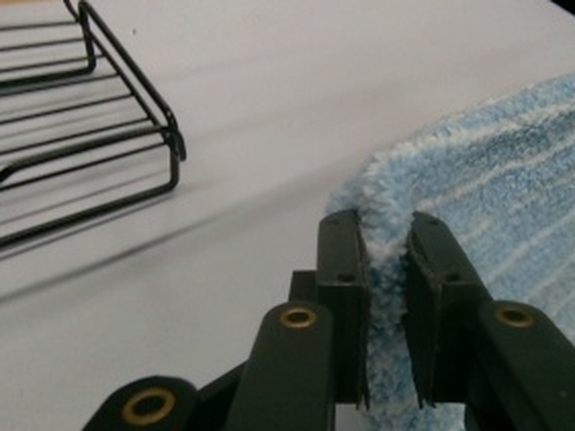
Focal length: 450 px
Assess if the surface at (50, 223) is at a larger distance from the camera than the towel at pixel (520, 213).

Yes

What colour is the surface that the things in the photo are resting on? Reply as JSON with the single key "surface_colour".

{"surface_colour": "white"}

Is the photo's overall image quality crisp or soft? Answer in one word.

Soft

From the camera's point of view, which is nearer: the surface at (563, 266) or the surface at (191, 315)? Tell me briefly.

The surface at (563, 266), it seems.

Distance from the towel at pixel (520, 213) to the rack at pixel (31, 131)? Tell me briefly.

Around 24 cm, point to point.

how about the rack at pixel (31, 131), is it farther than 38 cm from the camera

No

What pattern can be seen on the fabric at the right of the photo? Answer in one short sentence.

It has pale stripes running across a light blue background.

